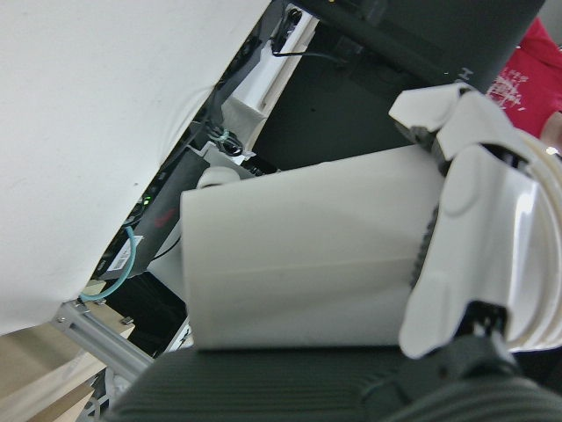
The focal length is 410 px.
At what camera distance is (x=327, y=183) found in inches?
4.42

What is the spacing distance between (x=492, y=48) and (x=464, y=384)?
0.752 meters

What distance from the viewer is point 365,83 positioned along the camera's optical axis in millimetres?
727

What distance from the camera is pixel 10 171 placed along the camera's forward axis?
31.6 cm

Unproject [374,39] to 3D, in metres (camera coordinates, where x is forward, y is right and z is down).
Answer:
(0.641, 0.145, -0.276)

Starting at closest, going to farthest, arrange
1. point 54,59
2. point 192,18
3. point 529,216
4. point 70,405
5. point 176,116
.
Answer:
point 529,216 < point 54,59 < point 192,18 < point 176,116 < point 70,405

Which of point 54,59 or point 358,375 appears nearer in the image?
point 358,375

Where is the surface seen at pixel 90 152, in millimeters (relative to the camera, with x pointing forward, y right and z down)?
(392, -184, -59)

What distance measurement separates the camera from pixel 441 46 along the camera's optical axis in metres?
0.695

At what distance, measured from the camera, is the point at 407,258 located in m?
0.100

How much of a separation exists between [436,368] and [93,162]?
404 millimetres

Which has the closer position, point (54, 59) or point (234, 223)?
point (234, 223)

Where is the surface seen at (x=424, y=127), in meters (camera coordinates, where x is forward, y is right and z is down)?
(0.102, 0.036, -0.022)

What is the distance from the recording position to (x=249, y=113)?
2.658 ft

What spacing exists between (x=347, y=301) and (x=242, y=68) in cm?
69.4

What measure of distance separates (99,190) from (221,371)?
40.7 cm

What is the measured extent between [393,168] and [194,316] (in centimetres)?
6.8

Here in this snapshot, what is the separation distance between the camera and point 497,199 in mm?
78

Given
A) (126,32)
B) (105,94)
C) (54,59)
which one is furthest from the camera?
(105,94)

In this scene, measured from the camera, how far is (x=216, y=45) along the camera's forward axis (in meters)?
0.484

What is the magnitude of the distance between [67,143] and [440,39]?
0.618m

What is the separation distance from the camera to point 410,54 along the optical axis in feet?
2.098

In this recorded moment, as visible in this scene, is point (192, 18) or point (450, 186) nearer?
point (450, 186)
